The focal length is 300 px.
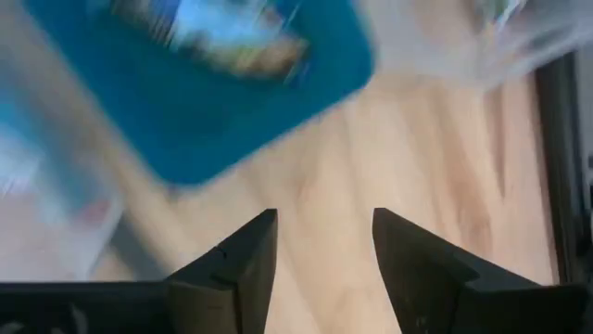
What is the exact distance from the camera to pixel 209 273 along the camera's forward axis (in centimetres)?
6.2

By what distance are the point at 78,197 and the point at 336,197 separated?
0.182 meters

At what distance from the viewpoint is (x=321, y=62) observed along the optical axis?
0.610ft

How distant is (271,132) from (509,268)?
29.3 cm

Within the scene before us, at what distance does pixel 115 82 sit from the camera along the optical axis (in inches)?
7.34

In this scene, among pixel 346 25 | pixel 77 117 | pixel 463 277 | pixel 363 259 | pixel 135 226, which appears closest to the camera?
pixel 463 277

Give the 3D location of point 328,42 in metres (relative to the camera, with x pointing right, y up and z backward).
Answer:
(0.018, 0.076, -0.180)

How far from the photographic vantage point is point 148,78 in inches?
7.53

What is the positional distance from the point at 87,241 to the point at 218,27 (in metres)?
0.171

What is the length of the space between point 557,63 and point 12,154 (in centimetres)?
39.4

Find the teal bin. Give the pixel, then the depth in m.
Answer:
[306, 102], 0.173 m

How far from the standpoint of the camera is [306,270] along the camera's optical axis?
0.254m

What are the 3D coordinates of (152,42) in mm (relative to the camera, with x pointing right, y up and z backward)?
(-90, 78, -185)

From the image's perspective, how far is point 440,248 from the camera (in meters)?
0.075

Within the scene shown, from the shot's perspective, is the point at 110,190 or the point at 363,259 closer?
the point at 110,190

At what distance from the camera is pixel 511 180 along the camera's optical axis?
274 mm

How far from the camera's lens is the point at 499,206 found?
0.916 feet

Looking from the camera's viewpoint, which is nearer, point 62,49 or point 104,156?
point 62,49
